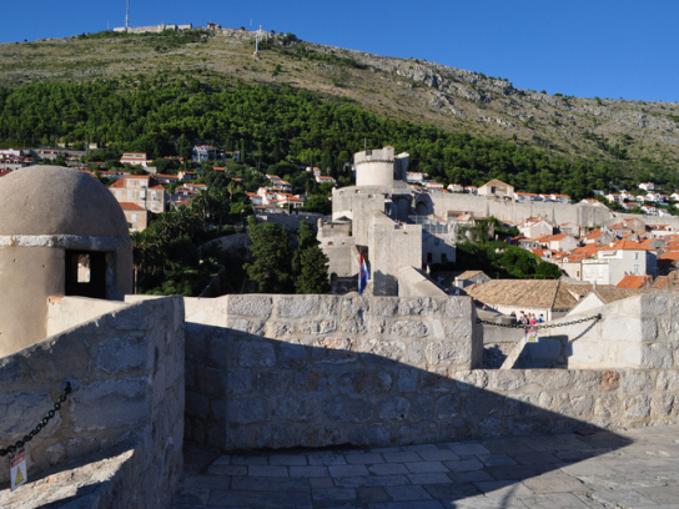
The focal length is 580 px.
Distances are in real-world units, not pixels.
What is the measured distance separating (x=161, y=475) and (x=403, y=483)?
1.51 metres

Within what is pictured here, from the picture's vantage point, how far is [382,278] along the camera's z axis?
1495 inches

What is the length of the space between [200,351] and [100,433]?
154cm

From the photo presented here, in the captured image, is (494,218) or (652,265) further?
(494,218)

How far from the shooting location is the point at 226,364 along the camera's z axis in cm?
416

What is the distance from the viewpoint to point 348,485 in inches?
144

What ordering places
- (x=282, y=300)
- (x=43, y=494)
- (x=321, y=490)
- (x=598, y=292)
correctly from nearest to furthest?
(x=43, y=494), (x=321, y=490), (x=282, y=300), (x=598, y=292)

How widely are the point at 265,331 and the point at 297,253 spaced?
39.8 m

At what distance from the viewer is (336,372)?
4330mm

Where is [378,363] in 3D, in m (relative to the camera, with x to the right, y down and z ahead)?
(0.30, 0.83, 4.41)

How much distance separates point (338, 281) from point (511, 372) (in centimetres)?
3895

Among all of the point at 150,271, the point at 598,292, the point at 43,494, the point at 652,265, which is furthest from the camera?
the point at 652,265

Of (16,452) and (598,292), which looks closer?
(16,452)

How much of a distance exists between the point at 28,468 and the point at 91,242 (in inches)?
121

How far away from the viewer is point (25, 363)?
257cm

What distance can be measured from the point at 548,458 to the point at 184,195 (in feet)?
222

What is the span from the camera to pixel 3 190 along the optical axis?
5210mm

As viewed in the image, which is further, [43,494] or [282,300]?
[282,300]

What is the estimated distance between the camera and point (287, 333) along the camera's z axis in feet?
13.9

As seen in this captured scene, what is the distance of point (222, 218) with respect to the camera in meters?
59.2

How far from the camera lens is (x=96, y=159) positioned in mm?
77845

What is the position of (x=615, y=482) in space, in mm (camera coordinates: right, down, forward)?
(1729, 1428, 3714)

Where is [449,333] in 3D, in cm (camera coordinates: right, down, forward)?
(86, 62, 455)
